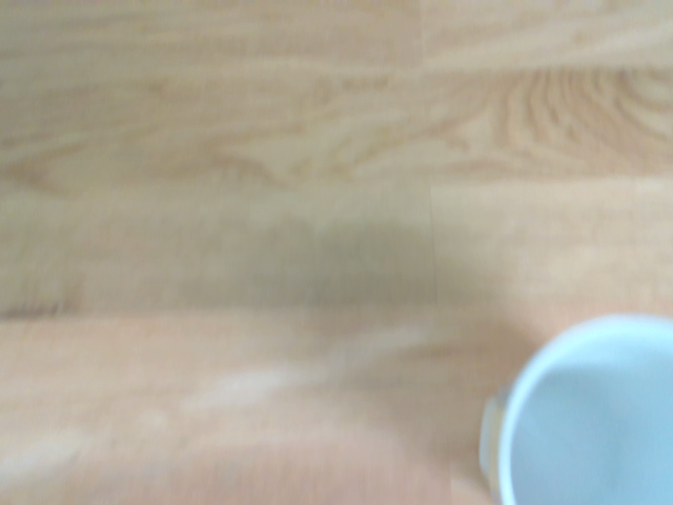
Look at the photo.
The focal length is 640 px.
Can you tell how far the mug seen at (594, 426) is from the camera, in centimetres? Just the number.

24.2

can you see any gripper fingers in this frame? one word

No

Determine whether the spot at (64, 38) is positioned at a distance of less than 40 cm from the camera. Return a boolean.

true

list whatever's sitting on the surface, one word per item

Mug

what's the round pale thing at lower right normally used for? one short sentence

It's normally used for holding drinks.

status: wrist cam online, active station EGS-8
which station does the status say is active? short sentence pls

The active station is EGS-8.

